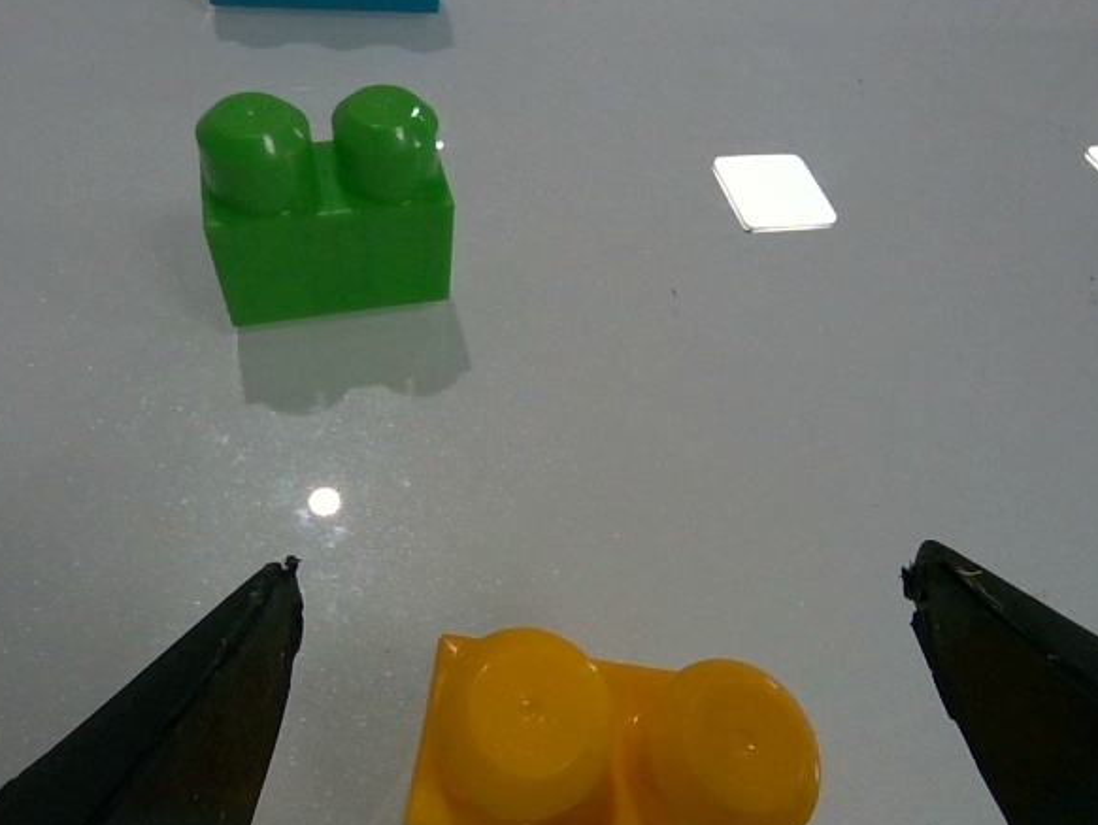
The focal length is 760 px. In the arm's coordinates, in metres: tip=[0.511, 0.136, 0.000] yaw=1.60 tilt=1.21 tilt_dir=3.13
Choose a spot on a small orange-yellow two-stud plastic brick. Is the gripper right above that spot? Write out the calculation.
Small orange-yellow two-stud plastic brick: pixel (614, 742)
Spot straight below the gripper: (552, 616)
Gap right in the image: about 0.009 m
Gap up in the image: about -0.017 m
Image right, in the arm's axes = (cos(yaw), sin(yaw)) = (cos(1.60), sin(1.60)) = (-0.029, 1.000)
Image up, in the arm's axes = (-sin(yaw), cos(yaw)) = (-1.000, -0.029)
Move = gap right * image right + gap up * image up = 0.009 * (-0.029, 1.000) + (-0.017) * (-1.000, -0.029) = (0.017, 0.009) m
Goal = tip + move = (0.511, 0.136) + (0.017, 0.009) = (0.528, 0.145) m
Length of the move = sqrt(0.017^2 + 0.009^2) = 0.019 m
Lined up (within 0.02 m)? 0.019 < 0.02, so yes
